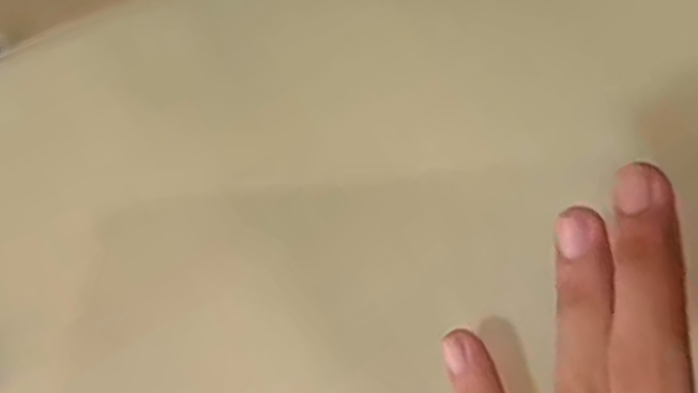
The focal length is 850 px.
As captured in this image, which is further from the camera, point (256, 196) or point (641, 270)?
point (256, 196)

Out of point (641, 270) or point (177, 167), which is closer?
point (641, 270)

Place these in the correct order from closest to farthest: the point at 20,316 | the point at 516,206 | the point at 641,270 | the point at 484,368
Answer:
the point at 641,270 → the point at 484,368 → the point at 516,206 → the point at 20,316

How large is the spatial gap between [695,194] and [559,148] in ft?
0.16

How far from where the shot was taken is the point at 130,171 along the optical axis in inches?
13.35

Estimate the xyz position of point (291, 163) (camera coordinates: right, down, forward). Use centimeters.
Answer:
(-2.0, -1.3, 32.3)

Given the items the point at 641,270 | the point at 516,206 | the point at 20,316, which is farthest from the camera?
the point at 20,316

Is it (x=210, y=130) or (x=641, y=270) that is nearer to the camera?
(x=641, y=270)

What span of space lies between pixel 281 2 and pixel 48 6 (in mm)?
102

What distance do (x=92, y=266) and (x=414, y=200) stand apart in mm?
117

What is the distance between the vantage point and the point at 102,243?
33.0cm

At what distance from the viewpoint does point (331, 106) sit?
331 millimetres

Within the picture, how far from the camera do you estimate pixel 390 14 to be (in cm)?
35.1

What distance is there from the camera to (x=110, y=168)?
34.2cm

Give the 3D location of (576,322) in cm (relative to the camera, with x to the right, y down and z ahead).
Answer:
(5.7, 3.2, 21.1)

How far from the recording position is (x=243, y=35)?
35.1cm

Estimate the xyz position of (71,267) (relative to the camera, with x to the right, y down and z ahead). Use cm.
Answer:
(-9.6, 2.4, 32.7)

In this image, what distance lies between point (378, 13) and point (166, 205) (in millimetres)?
113

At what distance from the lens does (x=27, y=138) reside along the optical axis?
0.35m

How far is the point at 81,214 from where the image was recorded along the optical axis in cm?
33.6

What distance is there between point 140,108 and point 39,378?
0.341ft

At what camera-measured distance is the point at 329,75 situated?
339 mm

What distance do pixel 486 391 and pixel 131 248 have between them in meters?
0.15
